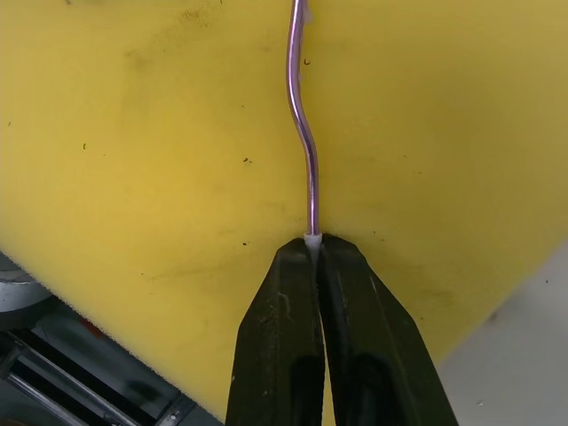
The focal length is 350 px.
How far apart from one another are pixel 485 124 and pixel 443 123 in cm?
1.0

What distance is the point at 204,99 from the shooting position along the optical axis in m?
0.092

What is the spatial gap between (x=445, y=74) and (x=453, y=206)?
0.033 meters

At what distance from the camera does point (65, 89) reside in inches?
3.72

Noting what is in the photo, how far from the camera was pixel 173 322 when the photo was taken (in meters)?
0.105

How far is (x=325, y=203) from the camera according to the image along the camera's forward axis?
94 millimetres

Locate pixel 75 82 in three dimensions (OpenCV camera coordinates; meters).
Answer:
(-0.056, -0.035, 0.094)

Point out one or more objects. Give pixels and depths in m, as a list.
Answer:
- thin candle (304, 143): 0.090 m

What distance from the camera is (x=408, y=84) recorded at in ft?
0.282

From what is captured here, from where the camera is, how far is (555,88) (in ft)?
0.277

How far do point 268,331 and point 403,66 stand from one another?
7.0cm

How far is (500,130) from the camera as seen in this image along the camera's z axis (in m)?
0.087

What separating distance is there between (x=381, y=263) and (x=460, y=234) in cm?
2.2

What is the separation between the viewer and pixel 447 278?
9.5cm

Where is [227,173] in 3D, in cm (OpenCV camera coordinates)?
(-1.5, -1.0, 9.5)
